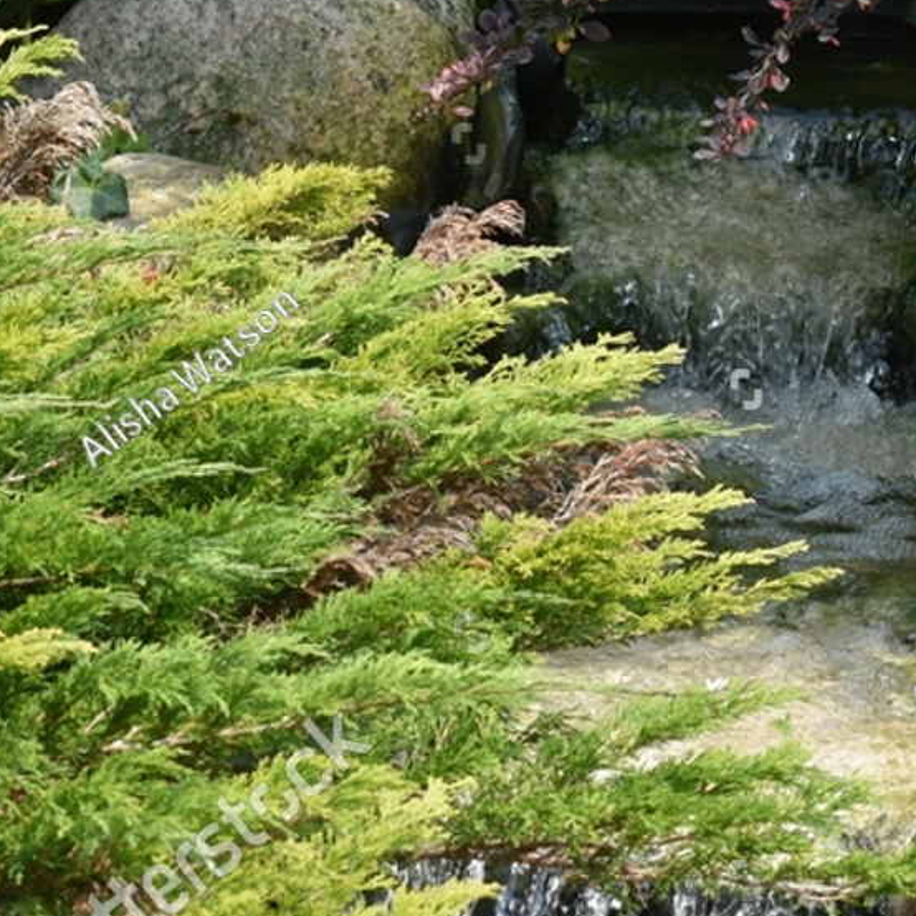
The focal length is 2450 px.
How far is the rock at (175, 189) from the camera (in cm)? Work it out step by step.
Edges: (127, 208), (229, 174)
Real span: about 29.0 cm
Span in pixels = sqrt((229 - 127)^2 + (208 - 174)^2) = 108 px
Depth = focal length * real span / span in pixels = 2450 * 29.0 / 108 = 657.9 cm
